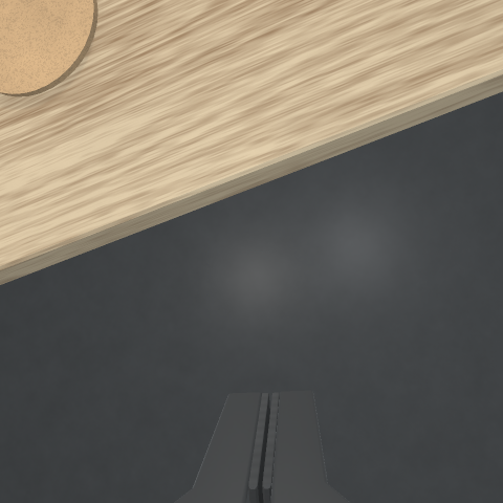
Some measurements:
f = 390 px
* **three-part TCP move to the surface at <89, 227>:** 128mm left, 14mm up, 160mm forward
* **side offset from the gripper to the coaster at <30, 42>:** 176mm left
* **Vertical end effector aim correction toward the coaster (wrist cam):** up
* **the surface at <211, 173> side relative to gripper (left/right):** left
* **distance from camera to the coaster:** 266mm
